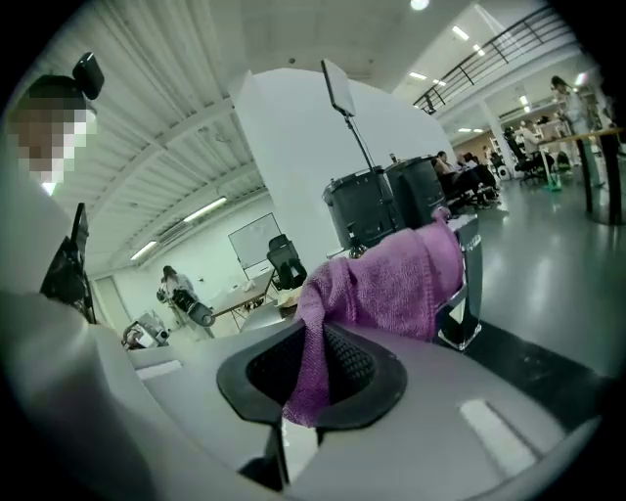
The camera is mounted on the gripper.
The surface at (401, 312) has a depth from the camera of 110 millimetres.
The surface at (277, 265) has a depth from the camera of 2099 millimetres.
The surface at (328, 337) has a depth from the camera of 91 millimetres.
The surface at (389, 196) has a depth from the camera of 1133 millimetres.
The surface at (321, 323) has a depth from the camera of 97 millimetres.
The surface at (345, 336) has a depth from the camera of 77 millimetres.
